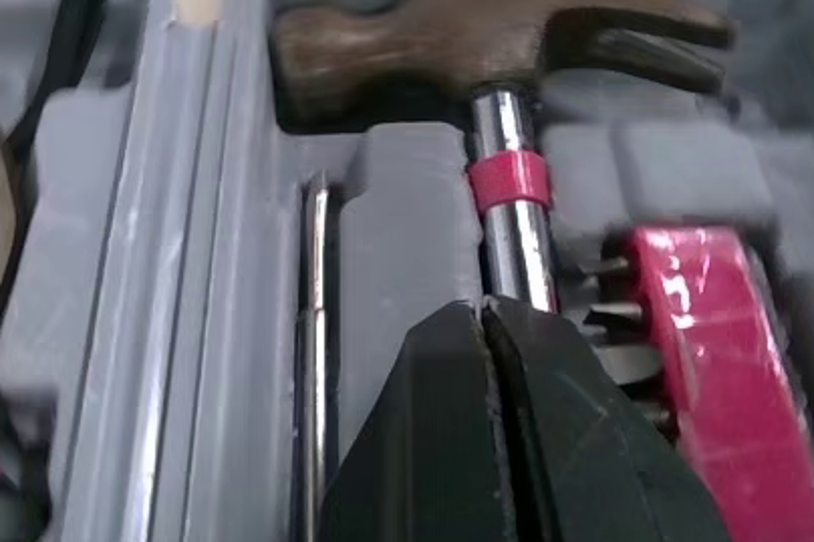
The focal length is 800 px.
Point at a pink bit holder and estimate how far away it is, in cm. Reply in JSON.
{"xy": [716, 365], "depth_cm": 9.7}
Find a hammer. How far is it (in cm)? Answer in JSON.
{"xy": [484, 43], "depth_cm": 12.8}
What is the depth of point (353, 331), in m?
0.103
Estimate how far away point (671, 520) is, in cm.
6.1
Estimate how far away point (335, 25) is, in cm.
12.9
